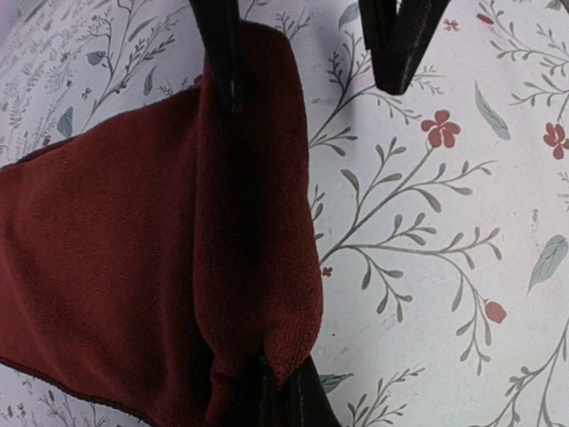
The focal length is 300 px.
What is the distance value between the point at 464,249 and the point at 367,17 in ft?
0.304

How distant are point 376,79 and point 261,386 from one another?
4.05 inches

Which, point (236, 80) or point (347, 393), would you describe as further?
point (347, 393)

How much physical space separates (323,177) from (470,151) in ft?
0.213

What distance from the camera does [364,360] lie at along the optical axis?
0.100 metres

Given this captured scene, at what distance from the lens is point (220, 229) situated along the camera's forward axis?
0.092 meters

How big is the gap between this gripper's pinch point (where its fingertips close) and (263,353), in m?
0.016

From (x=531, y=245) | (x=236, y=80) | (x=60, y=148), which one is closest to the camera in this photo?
(x=236, y=80)

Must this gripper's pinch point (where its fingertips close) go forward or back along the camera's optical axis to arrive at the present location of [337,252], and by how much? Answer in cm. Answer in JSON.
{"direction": "forward", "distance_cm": 1.9}

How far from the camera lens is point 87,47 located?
0.650 feet

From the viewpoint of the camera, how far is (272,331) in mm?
82

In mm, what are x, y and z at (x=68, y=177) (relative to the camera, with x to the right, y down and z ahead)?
(-115, -17, 135)

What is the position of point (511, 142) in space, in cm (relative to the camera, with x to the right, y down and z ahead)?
(10.1, -2.9, 10.5)

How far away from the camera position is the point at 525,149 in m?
0.103

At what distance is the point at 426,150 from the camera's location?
114 millimetres

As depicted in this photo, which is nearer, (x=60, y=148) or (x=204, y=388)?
(x=204, y=388)

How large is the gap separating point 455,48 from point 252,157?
11.9 centimetres

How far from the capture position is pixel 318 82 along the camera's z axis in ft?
0.437

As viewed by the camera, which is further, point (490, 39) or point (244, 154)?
point (490, 39)

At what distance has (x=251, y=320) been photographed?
0.277 ft

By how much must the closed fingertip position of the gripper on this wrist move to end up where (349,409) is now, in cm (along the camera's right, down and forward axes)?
(2.6, 2.5, 0.3)

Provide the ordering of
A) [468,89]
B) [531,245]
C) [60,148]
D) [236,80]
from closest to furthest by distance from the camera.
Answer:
[236,80] < [531,245] < [468,89] < [60,148]

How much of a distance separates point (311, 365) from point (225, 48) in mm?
88

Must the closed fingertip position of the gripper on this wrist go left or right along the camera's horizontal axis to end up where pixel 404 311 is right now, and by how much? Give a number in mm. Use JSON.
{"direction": "right", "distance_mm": 45}

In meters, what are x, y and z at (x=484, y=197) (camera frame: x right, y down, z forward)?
(0.081, -0.004, 0.104)

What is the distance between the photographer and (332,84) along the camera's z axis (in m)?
0.131

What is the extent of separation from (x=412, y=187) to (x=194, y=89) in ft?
0.343
